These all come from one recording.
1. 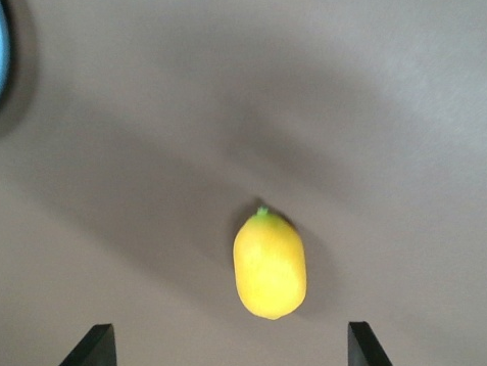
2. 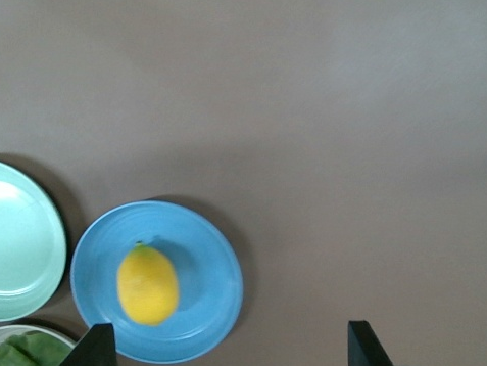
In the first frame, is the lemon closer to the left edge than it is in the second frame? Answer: No
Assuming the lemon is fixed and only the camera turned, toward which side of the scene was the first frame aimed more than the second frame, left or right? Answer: Left
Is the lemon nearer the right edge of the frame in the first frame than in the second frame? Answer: Yes
